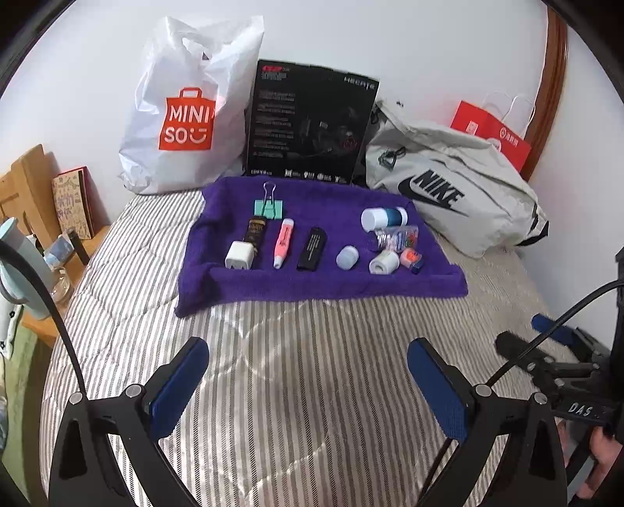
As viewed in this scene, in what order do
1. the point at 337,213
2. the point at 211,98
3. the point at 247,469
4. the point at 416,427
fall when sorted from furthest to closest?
the point at 337,213 > the point at 211,98 > the point at 416,427 > the point at 247,469

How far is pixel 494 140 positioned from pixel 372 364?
1.792 ft

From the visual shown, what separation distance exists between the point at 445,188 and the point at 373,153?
6.26 inches

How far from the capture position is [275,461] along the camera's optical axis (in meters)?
0.15

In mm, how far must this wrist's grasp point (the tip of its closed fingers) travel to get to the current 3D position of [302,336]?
112

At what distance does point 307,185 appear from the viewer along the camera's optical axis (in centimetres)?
38.2

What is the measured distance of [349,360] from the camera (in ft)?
0.74

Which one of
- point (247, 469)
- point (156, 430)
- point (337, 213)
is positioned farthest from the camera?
point (337, 213)

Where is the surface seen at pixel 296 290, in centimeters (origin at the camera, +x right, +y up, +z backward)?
(-1.2, -2.1, -25.2)

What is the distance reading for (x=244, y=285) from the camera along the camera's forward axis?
0.24 metres

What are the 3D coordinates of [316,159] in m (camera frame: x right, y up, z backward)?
(0.017, 0.210, -0.419)

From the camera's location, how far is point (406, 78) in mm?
354

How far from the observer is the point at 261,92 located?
1.021 ft

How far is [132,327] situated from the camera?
8.00 inches

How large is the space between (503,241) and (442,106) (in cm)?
33.7

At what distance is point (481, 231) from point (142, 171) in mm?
604

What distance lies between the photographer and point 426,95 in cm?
37.9

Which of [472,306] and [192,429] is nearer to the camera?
[192,429]

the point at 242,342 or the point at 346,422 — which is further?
the point at 242,342

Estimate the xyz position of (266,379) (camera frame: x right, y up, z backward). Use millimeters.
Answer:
(-38, -99, -201)

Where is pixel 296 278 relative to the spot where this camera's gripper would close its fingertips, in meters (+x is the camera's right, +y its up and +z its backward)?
(-0.011, 0.027, -0.112)

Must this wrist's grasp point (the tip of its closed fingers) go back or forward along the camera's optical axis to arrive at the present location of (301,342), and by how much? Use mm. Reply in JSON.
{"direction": "forward", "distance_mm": 102}

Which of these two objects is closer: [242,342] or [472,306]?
[242,342]

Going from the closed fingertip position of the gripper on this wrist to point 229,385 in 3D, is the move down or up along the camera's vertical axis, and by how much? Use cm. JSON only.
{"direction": "down", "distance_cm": 6.8}

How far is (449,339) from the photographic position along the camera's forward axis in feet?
0.85

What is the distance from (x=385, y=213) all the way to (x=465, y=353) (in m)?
0.24

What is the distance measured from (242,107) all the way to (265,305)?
0.31 metres
